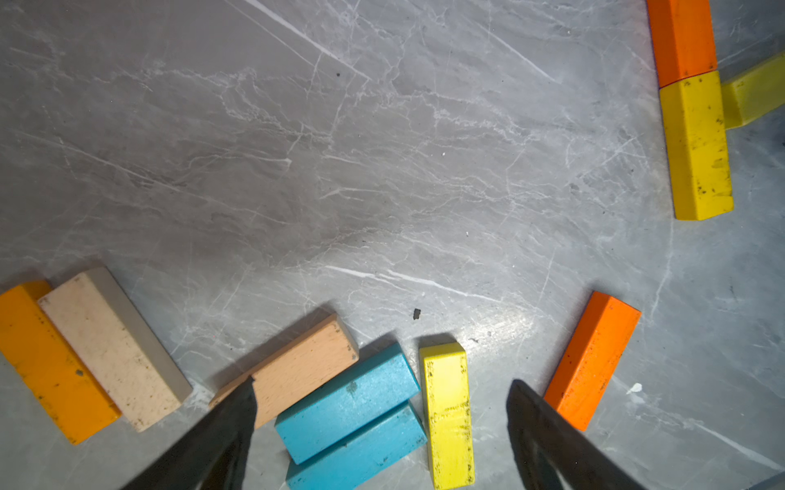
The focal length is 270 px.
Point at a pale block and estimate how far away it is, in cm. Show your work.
Pixel: (115, 348)
Endpoints: (68, 280), (168, 414)
Span in the image = √((168 − 68)² + (414 − 280)²) = 167 px
Physical span ≈ 8.9 cm
Distance from the camera = focal length × physical span / span in the image = 270 × 8.9 / 167 = 14.4 cm
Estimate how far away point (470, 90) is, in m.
0.18
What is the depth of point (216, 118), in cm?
16.4
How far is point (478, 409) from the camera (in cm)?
20.1
